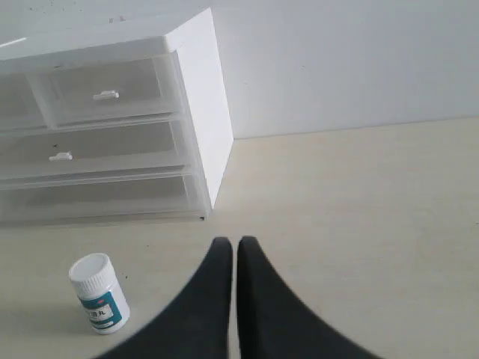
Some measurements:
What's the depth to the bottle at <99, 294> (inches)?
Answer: Its depth is about 13.1in.
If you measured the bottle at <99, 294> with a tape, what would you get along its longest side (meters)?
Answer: It measures roughly 0.077m.
